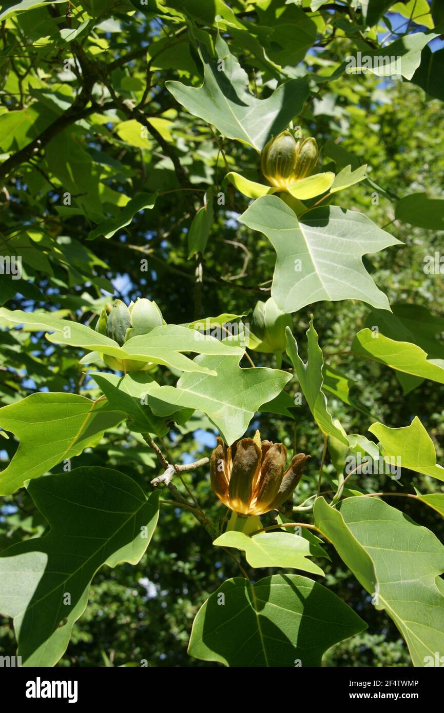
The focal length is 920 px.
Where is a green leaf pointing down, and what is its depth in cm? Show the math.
Pixel: (271, 623)
Endpoints: (191, 632), (361, 619)
Apparent size = sqrt((361 - 191)^2 + (632 - 619)^2) = 170 px
Actual size ≈ 11.0 cm
Depth = focal length * actual size / apparent size = 920 * 11.0 / 170 = 59.5 cm
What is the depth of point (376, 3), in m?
0.836
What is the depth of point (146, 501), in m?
0.612
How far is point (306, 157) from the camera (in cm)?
70.4
